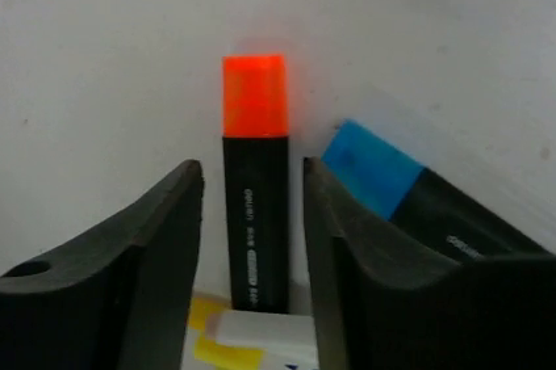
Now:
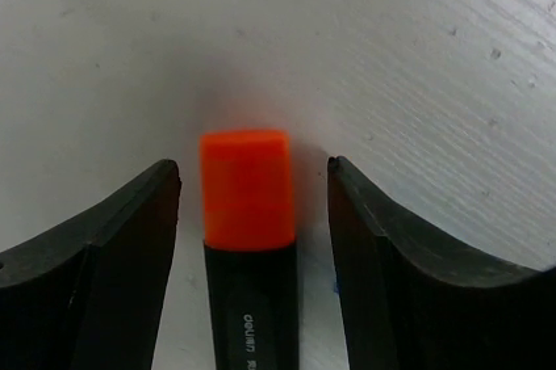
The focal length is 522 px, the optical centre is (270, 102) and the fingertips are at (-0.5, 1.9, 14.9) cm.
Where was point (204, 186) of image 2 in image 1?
[223, 92]
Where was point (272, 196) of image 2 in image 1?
[272, 99]
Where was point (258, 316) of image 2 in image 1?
[257, 191]
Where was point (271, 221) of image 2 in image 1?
[270, 117]
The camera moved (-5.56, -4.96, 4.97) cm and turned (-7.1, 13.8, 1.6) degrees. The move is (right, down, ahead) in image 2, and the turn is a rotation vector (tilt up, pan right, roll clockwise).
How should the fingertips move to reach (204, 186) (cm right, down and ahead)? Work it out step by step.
Same point in image 1: (223, 92)
Lens distortion: small
Without the rotation = (223, 92) rotated by (7.1, -13.8, -1.6) degrees = (88, 27)
Parallax in y = 27 - 186 = -159 px
Pixels from centre = 27 - 102 = -75 px
Depth = (focal length * move down - pixels from centre * move ahead) / parallax = (522 * (-4.96) - (-75) * 4.97) / (-159) = (-2589.12 - (-372.75)) / (-159) = -2216.37 / (-159) = 13.9 cm
Right of the camera = (x - centre x) * depth / focal length = (204 - 270) * 13.9 / 522 = -1.8 cm
Down from the camera = (y - centre y) * depth / focal length = (186 - 102) * 13.9 / 522 = 2.2 cm
From the fingertips = (right, down, depth) - fingertips = (-1.8, 2.2, 13.9) - (-0.5, 1.9, 14.9) = (-1.3, 0.3, -1.0) cm
Between the fingers? yes
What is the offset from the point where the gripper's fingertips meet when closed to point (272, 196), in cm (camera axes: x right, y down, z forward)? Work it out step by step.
Same point in image 1: (272, 99)
Lens distortion: small
Without the rotation = (272, 99) rotated by (7.1, -13.8, -1.6) degrees = (142, 34)
Parallax in y = 34 - 196 = -162 px
Pixels from centre = 34 - 102 = -68 px
Depth = (focal length * move down - pixels from centre * move ahead) / parallax = (522 * (-4.96) - (-68) * 4.97) / (-162) = (-2589.12 - (-337.96)) / (-162) = -2251.16 / (-162) = 13.9 cm
Right of the camera = (x - centre x) * depth / focal length = (272 - 270) * 13.9 / 522 = 0.1 cm
Down from the camera = (y - centre y) * depth / focal length = (196 - 102) * 13.9 / 522 = 2.5 cm
From the fingertips = (right, down, depth) - fingertips = (0.1, 2.5, 13.9) - (-0.5, 1.9, 14.9) = (0.6, 0.6, -1.0) cm
Between the fingers? yes
